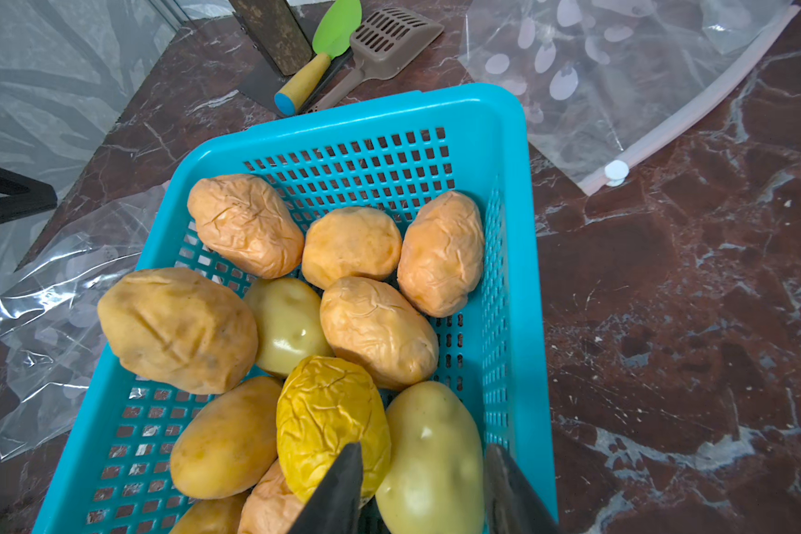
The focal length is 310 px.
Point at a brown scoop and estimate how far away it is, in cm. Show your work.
Position in the image: (395, 33)
Edge pixels: (349, 40), (386, 79)
Apparent size = √((386 - 349)² + (79 - 40)²) = 54 px
Physical size ≈ 6.9 cm
Depth = focal length × physical size / apparent size = 310 × 6.9 / 54 = 39.6 cm
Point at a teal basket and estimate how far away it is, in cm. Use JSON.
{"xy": [383, 153], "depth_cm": 23.1}
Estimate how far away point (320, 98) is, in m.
0.401
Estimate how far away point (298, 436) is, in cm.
15.4
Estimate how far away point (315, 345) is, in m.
0.233
